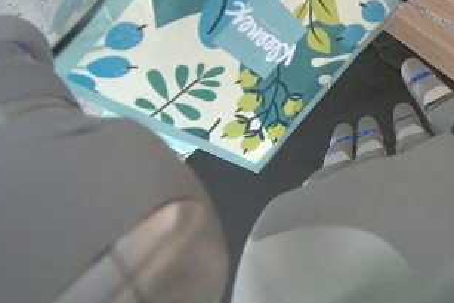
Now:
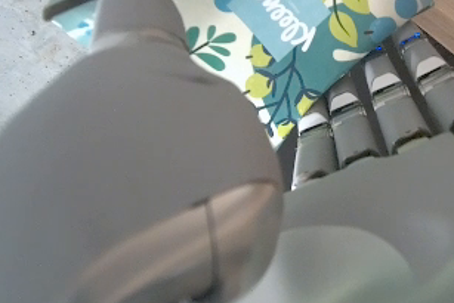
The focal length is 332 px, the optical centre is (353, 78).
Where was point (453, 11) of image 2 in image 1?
[406, 15]
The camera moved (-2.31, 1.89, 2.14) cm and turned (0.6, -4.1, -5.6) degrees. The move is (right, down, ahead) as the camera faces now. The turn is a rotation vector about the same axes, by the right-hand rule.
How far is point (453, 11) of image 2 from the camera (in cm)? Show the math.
In image 1: (406, 15)
Lens distortion: small, but non-square pixels can throw off triangulation
Depth by eye ≈ 54.7 cm
